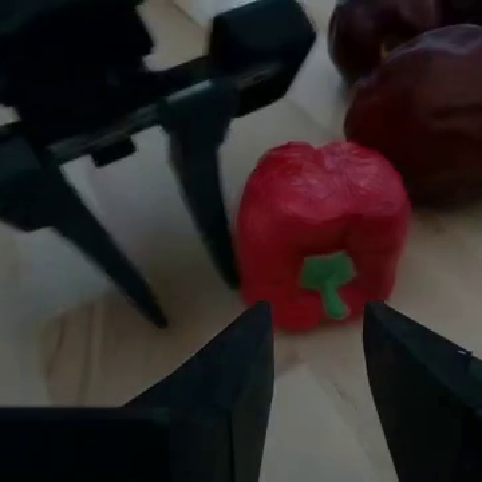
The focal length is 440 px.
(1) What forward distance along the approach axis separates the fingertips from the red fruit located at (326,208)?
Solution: Approx. 3.5 centimeters.
